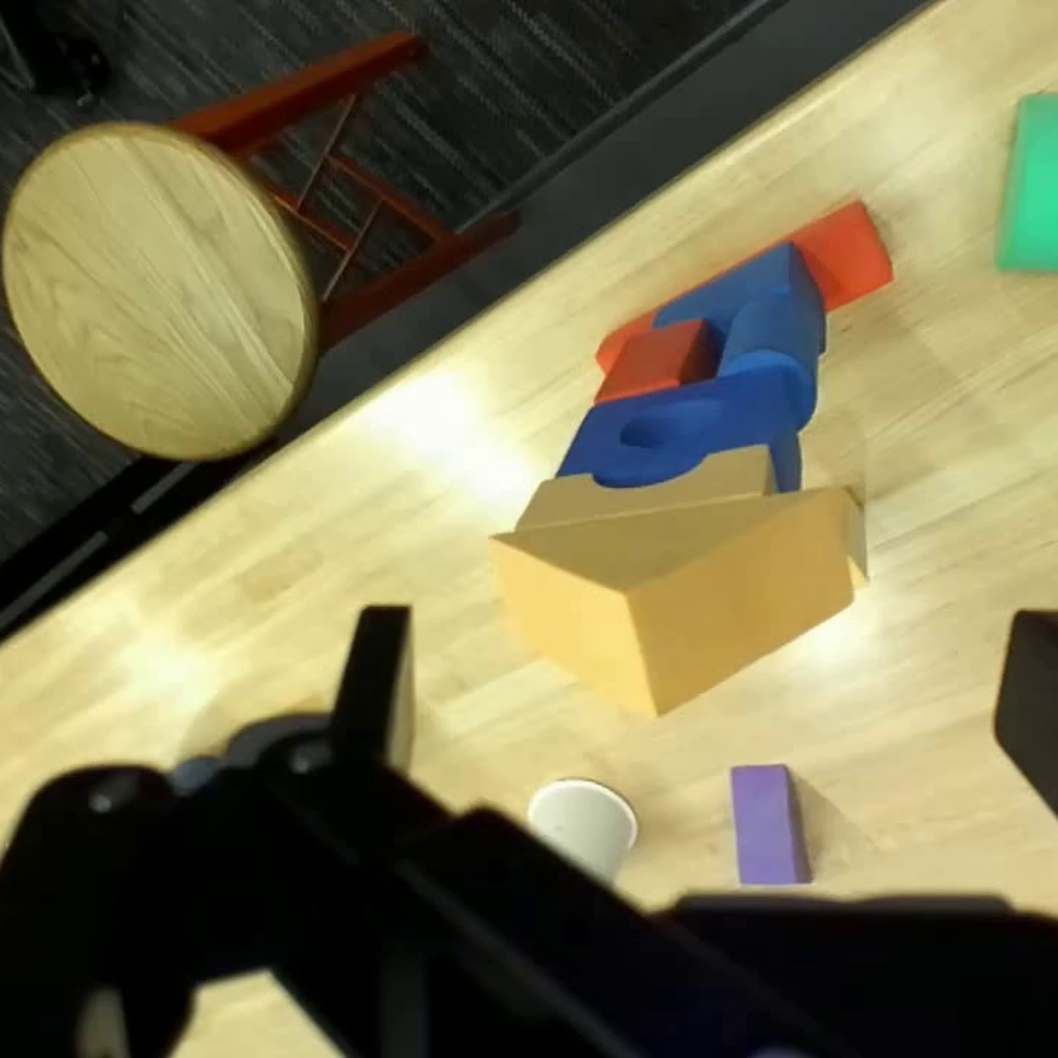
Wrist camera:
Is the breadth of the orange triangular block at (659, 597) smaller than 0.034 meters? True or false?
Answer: false
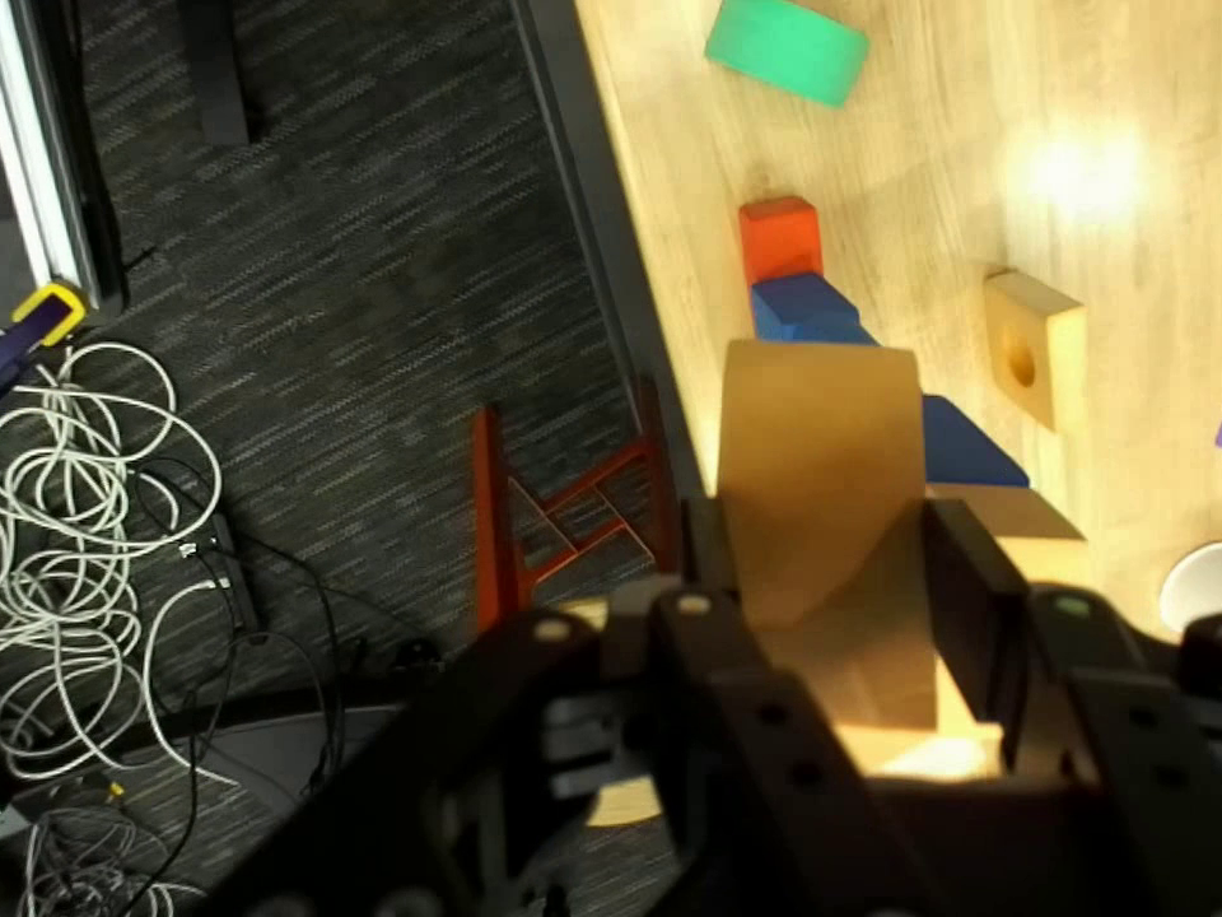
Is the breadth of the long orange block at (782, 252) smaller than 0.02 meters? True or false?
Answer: false
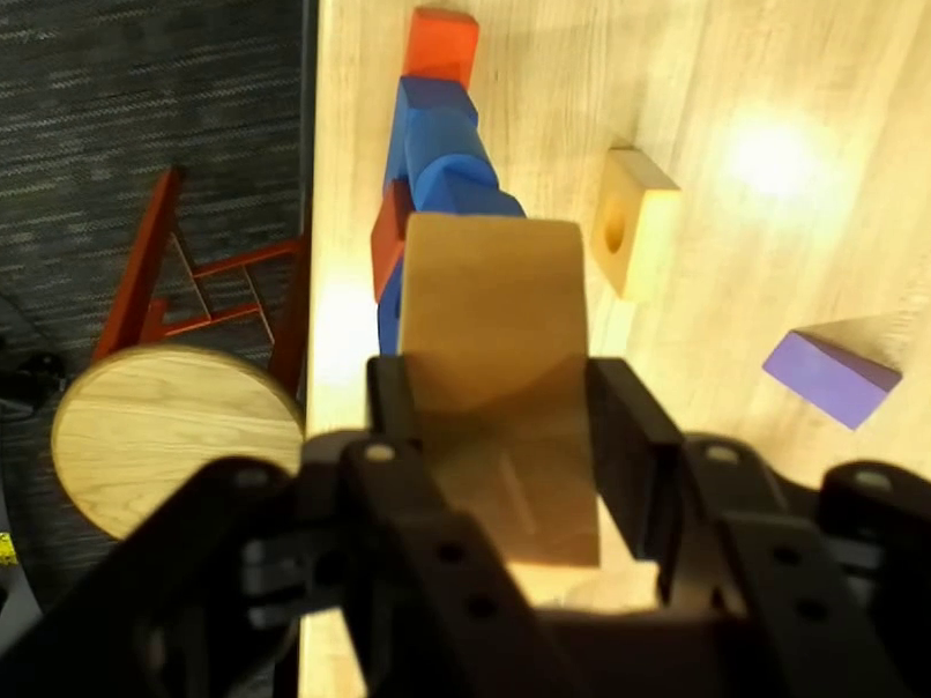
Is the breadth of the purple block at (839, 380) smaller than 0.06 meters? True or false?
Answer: true
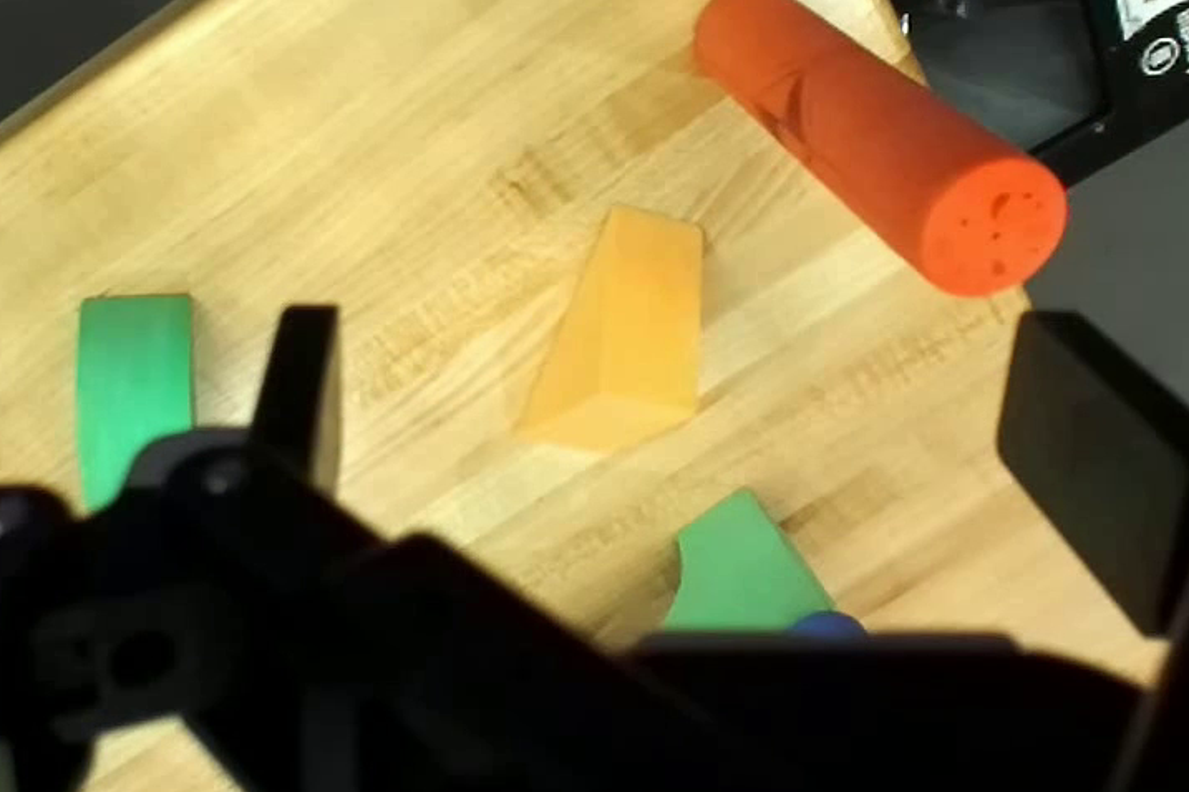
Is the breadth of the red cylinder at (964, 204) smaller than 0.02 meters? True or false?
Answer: false
